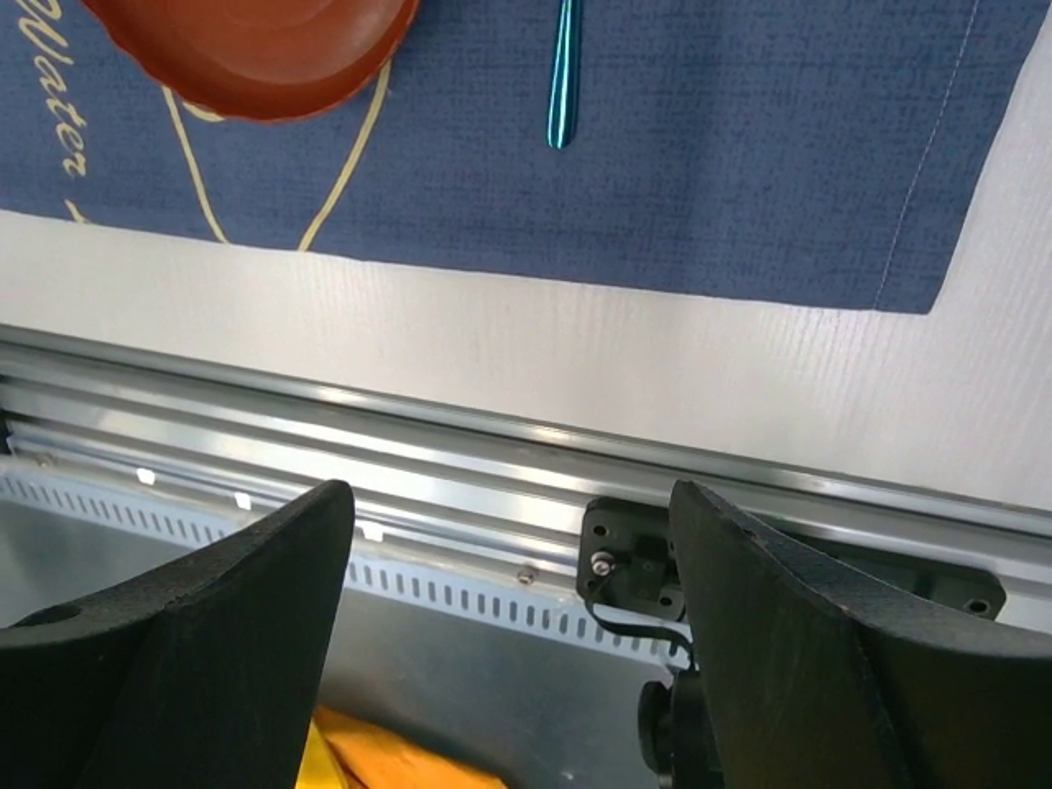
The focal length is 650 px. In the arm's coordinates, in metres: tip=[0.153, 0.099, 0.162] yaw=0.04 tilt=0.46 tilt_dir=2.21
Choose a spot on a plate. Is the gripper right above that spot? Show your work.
Plate: pixel (247, 50)
Where the gripper would land: (607, 286)
Gap right in the image ≈ -0.157 m
Gap up in the image ≈ 0.088 m
Image right, in the arm's axes = (cos(yaw), sin(yaw)) = (cos(0.04), sin(0.04)) = (0.999, 0.040)
Image up, in the arm's axes = (-sin(yaw), cos(yaw)) = (-0.040, 0.999)
Move = gap right × image right + gap up × image up = -0.157 × (0.999, 0.040) + 0.088 × (-0.040, 0.999) = (-0.160, 0.082) m
Target = tip + move = (0.153, 0.099) + (-0.160, 0.082) = (-0.007, 0.181) m
Length of the move = √((-0.160)² + 0.082²) = 0.180 m
Lined up (within 0.02 m)? 0.180 ≥ 0.02, so no
